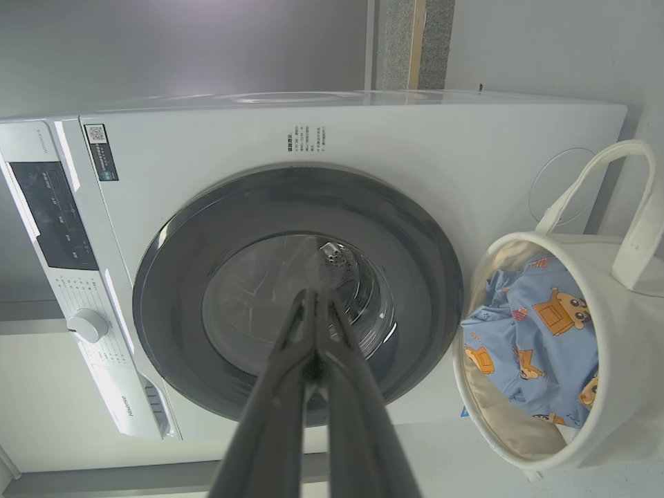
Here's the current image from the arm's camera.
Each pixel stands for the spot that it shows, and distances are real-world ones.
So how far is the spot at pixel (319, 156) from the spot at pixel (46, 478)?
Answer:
92.4 inches
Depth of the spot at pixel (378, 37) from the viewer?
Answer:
46.3 inches
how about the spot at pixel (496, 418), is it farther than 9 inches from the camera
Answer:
Yep
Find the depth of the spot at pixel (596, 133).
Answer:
18.2 inches
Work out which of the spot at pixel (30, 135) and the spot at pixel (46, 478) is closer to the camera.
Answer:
The spot at pixel (30, 135)
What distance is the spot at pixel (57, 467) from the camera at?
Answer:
65.9 inches
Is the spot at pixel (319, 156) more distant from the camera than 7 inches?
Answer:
Yep
